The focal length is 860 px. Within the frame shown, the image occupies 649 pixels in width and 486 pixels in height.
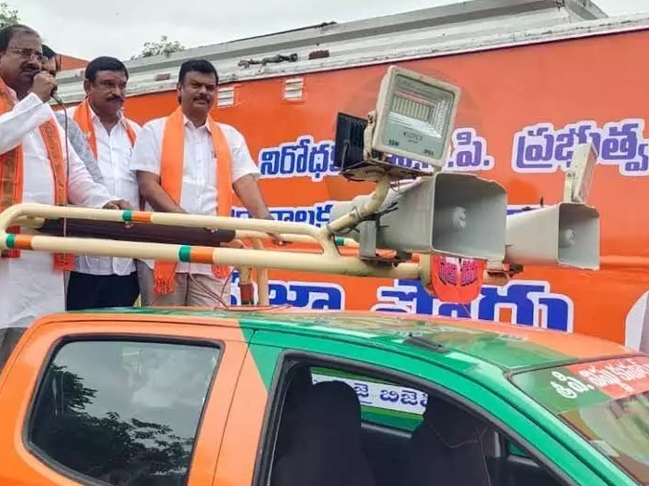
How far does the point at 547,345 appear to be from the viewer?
218 centimetres

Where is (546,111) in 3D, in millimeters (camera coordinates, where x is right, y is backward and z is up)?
(1065, -4260, 632)

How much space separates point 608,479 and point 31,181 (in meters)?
2.67

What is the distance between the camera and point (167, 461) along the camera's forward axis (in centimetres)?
203

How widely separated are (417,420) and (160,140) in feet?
7.28

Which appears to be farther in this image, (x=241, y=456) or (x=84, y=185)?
(x=84, y=185)

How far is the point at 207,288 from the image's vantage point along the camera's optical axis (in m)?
4.11

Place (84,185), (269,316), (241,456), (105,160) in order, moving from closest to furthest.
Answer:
1. (241,456)
2. (269,316)
3. (84,185)
4. (105,160)

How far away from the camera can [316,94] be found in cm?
503

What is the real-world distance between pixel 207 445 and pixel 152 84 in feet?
14.0

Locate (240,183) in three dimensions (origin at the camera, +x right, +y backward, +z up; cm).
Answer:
(-46, -460, 32)

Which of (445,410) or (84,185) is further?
(84,185)

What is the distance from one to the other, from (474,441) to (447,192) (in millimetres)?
655

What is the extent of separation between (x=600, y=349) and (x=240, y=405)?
0.97 meters

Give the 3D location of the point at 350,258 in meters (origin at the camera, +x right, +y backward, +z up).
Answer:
(0.07, -2.21, -0.04)

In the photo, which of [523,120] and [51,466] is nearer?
[51,466]

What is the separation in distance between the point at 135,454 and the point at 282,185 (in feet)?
10.5

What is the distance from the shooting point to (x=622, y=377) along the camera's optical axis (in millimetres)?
2080

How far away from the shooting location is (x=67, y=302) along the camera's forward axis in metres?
4.02

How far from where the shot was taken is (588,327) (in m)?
4.11

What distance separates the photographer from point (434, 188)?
6.43ft

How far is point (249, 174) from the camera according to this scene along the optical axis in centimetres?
461

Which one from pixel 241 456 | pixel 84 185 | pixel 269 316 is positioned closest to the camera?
pixel 241 456
